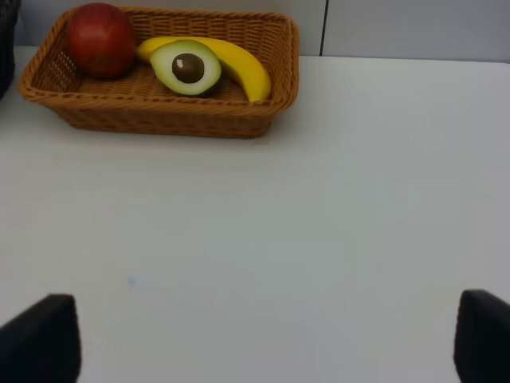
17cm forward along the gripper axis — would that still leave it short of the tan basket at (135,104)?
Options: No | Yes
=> Yes
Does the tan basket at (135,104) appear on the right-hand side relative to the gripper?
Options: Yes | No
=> No
